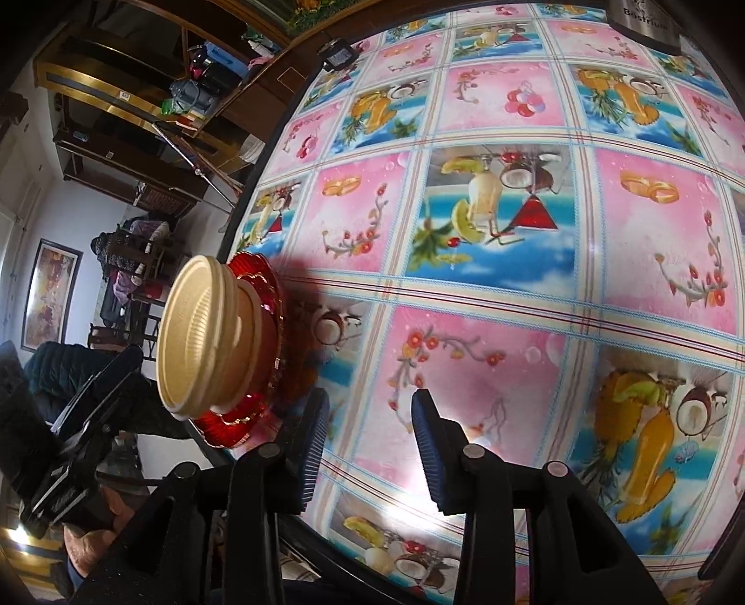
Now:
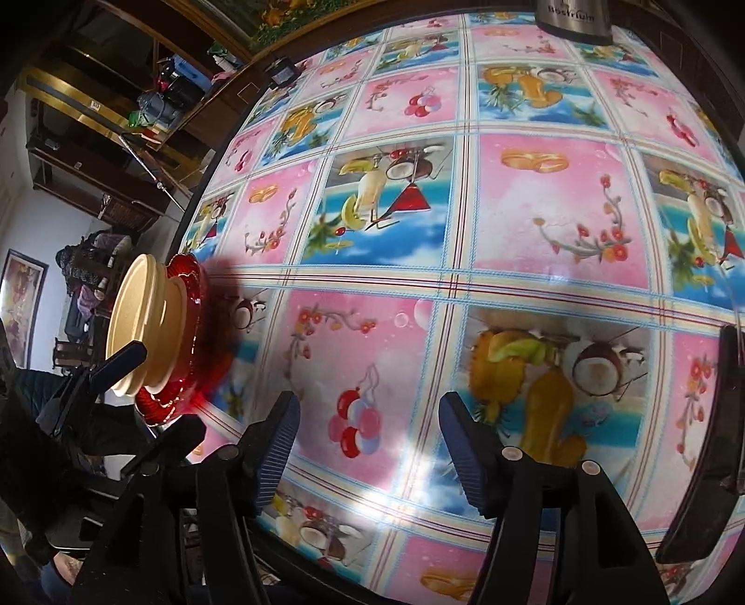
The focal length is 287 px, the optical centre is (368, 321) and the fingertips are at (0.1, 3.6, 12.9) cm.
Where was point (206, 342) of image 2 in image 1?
[283, 357]
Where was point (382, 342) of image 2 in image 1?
[512, 377]
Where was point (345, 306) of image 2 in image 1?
[467, 332]
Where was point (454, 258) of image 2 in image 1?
[585, 290]
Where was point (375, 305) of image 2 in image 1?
[503, 334]
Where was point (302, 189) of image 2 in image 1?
[394, 185]
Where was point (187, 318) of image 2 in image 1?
[263, 329]
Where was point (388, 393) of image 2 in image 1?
[515, 432]
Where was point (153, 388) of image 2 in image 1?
[221, 408]
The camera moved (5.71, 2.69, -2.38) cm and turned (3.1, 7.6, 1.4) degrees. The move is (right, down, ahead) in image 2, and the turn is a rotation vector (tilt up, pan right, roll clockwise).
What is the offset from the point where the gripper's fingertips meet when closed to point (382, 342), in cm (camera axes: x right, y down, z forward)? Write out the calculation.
In image 1: (512, 377)
Lens distortion: too large to triangulate
Depth ≈ 18.6 cm
Right of the camera = (x − centre x) × depth ÷ focal length = (382 − 368) × 18.6 ÷ 287 = 0.9 cm
Down from the camera = (y − centre y) × depth ÷ focal length = (342 − 321) × 18.6 ÷ 287 = 1.4 cm
From the fingertips = (right, down, depth) − fingertips = (0.9, 1.4, 18.6) − (0.1, 3.6, 12.9) = (0.8, -2.2, 5.7) cm
Is that point where the fingertips would close? no
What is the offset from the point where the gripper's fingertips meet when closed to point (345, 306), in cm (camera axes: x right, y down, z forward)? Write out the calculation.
In image 1: (467, 332)
Lens distortion: small
Corrected for the turn = (467, 332) rotated by (-3.1, -7.6, -1.4) degrees = (427, 345)
Shift in x = 427 − 345 = 82 px
Pixels from centre = 427 − 368 = 59 px
Depth = (focal length × move right − pixels from centre × move ahead) ÷ shift = (287 × 5.71 − 59 × (-2.38)) ÷ 82 = (1638.77 − (-140.42)) ÷ 82 = 1779.19 ÷ 82 = 21.7 cm
Right of the camera = (x − centre x) × depth ÷ focal length = (345 − 368) × 21.7 ÷ 287 = -1.7 cm
Down from the camera = (y − centre y) × depth ÷ focal length = (306 − 321) × 21.7 ÷ 287 = -1.1 cm
From the fingertips = (right, down, depth) − fingertips = (-1.7, -1.1, 21.7) − (0.1, 3.6, 12.9) = (-1.8, -4.7, 8.8) cm
Is that point where the fingertips would close? no
